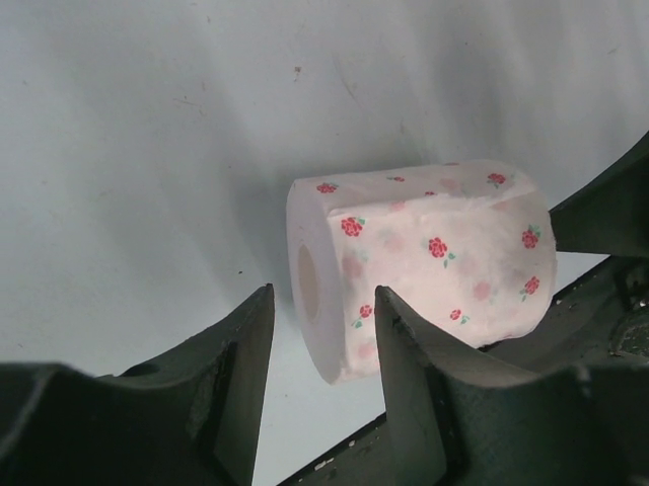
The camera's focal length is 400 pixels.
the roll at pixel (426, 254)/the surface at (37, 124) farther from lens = the surface at (37, 124)
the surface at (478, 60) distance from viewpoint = 11.2 inches
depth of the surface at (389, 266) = 6.7 inches
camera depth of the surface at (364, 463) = 11.9 inches
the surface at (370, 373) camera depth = 7.2 inches
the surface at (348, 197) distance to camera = 7.1 inches
